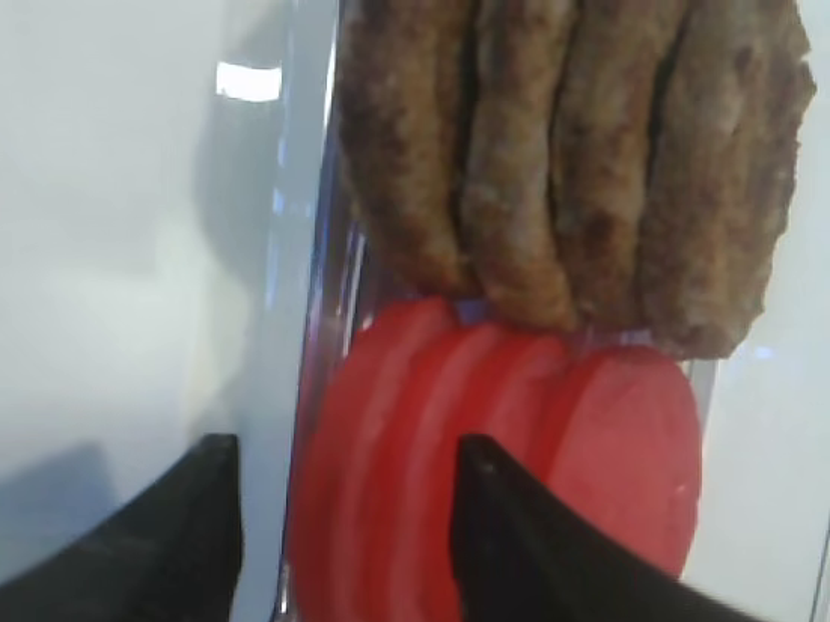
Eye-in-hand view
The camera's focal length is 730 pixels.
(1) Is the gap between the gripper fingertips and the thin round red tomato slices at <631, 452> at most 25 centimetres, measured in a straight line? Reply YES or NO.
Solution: YES.
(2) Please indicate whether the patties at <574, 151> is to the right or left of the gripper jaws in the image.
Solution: right
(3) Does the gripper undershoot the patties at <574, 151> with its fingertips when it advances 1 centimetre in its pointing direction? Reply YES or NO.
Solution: YES.
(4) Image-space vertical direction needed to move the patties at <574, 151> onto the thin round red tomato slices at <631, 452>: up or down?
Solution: down
